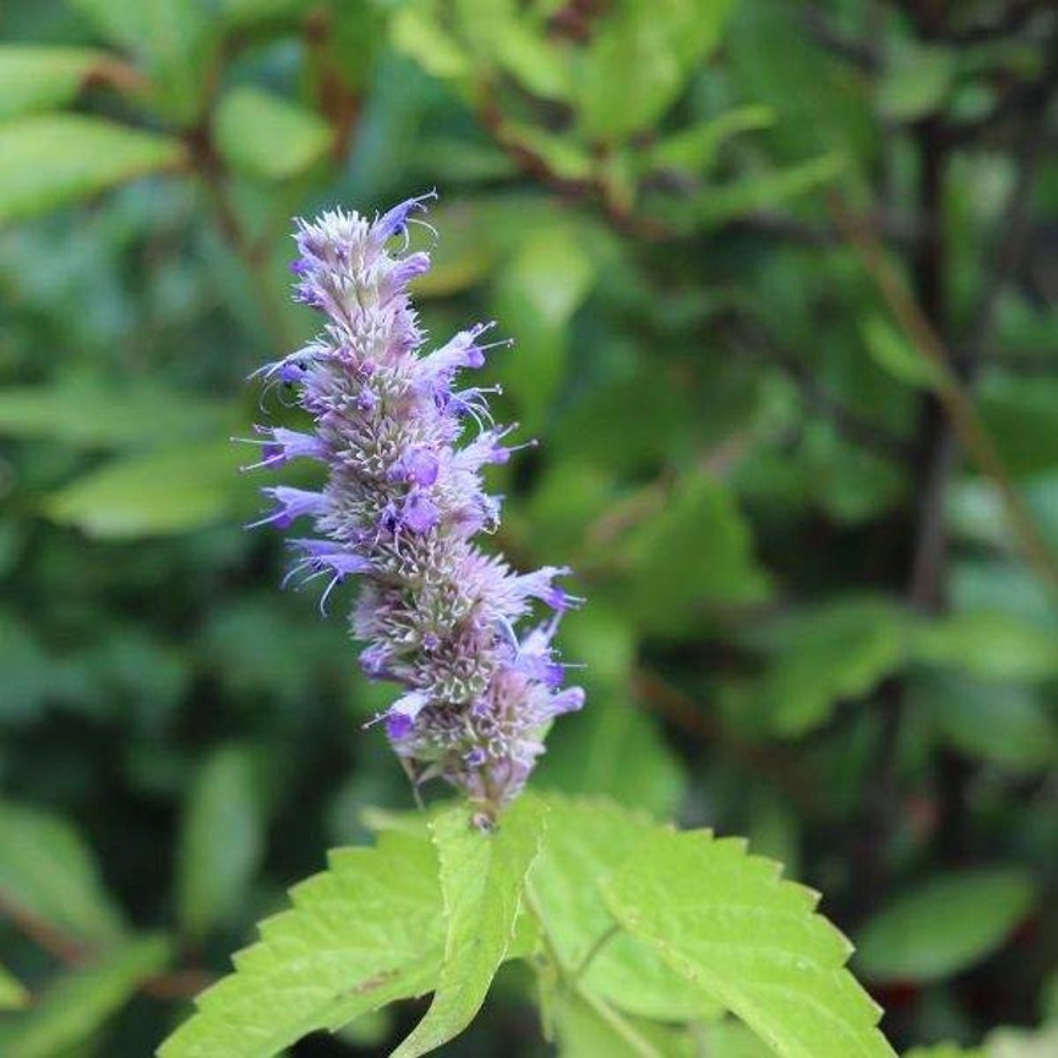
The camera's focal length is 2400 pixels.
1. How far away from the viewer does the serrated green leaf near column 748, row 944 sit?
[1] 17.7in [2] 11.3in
[2]
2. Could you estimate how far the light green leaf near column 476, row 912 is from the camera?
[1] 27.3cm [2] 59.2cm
[1]
